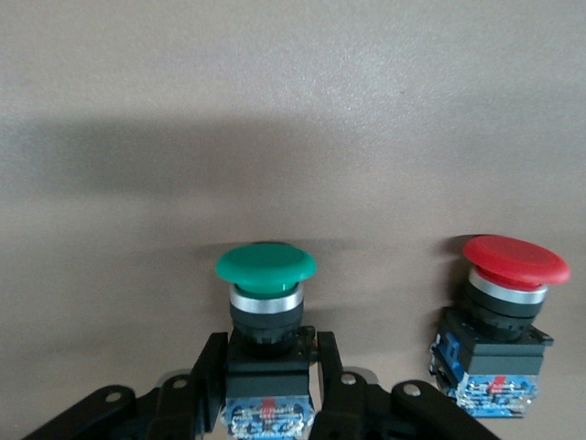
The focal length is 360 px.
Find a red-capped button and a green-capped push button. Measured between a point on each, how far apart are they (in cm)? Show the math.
Red-capped button: pixel (514, 263), depth ≈ 13.8 cm
Green-capped push button: pixel (267, 269), depth ≈ 12.7 cm
Gap across the image ≈ 9.6 cm
Depth gap = 13.8 − 12.7 = 1.1 cm
Total distance = √(gap across the image² + depth gap²) = √(9.6² + 1.1²) = 9.7 cm
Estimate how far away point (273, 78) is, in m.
0.136
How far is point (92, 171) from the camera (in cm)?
14.1
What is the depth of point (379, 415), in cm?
10.5
